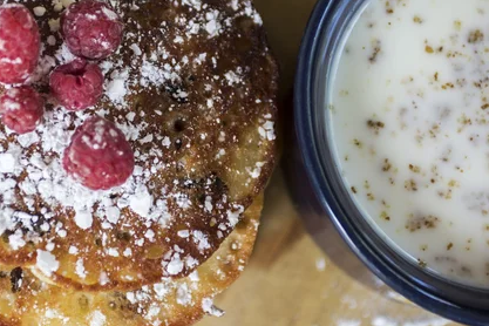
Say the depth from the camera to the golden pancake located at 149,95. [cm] Around 26.2 cm.
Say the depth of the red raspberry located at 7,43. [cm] Around 23.9 cm.
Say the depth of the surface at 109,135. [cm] Around 24.2 cm.
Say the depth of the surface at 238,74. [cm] Around 26.9 cm.
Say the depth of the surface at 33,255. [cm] Around 25.6 cm.
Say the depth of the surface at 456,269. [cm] Around 25.1 cm.
